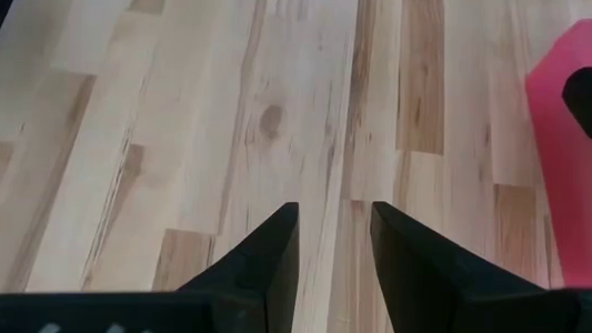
3D distance between point (434, 302) and point (495, 31)	37 cm
depth at point (384, 13)	35 cm
direct distance point (533, 61)–point (384, 13)	15 cm
distance camera to point (179, 111)	31 cm
point (252, 174) observed depth	30 cm
